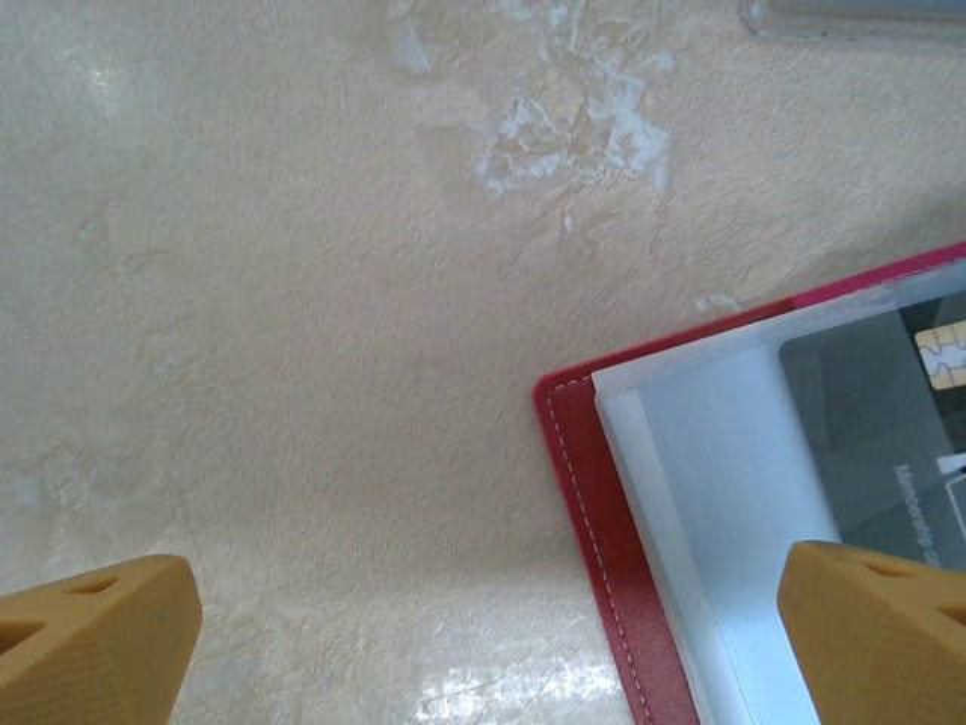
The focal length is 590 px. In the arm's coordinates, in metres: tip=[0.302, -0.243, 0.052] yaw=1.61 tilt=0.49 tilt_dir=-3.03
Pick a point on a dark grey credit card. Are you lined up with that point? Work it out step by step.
Dark grey credit card: pixel (876, 408)
Where the gripper would land: (487, 521)
Offset right in the picture ~ 0.078 m
Offset up in the picture ~ 0.026 m
Picture right, in the arm's axes = (cos(yaw), sin(yaw)) = (cos(1.61), sin(1.61)) = (-0.039, 0.999)
Picture up, in the arm's axes = (-sin(yaw), cos(yaw)) = (-0.999, -0.039)
Move = offset right * picture right + offset up * picture up = 0.078 * (-0.039, 0.999) + 0.026 * (-0.999, -0.039) = (-0.029, 0.077) m
Goal = tip + move = (0.302, -0.243) + (-0.029, 0.077) = (0.273, -0.166) m
Length of the move = sqrt((-0.029)**2 + 0.077**2) = 0.082 m
Lined up (within 0.02 m)? 0.082 >= 0.02, so no
